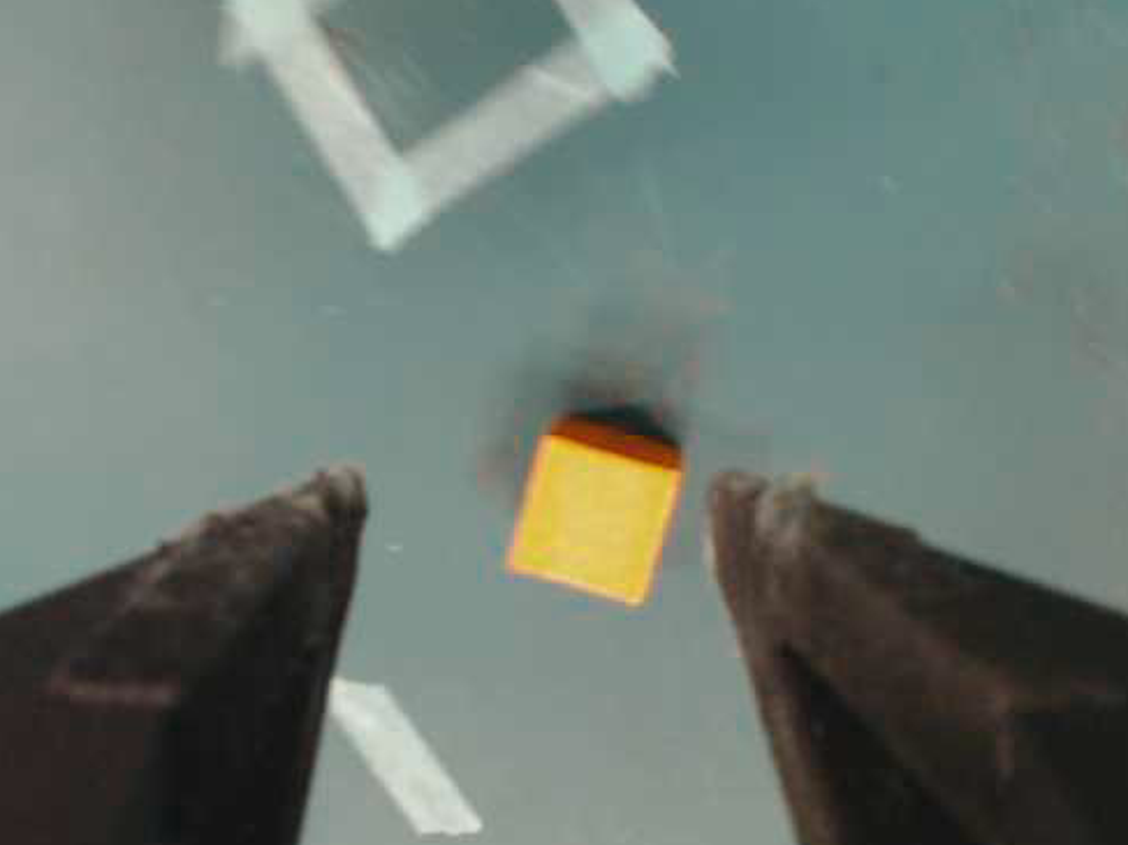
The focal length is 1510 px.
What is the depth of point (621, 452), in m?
0.28
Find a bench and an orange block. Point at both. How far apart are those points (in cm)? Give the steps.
Bench: pixel (943, 190), depth ≈ 28.0 cm
Orange block: pixel (598, 510), depth ≈ 27.9 cm
Offset in the image plane ≈ 8.8 cm
Depth offset = 28.0 - 27.9 = 0.1 cm
Straight-line distance = sqrt(offset in the image plane^2 + depth offset^2) = sqrt(8.8^2 + 0.1^2) = 8.8 cm
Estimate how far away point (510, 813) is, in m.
0.32
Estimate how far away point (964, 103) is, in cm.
27.4
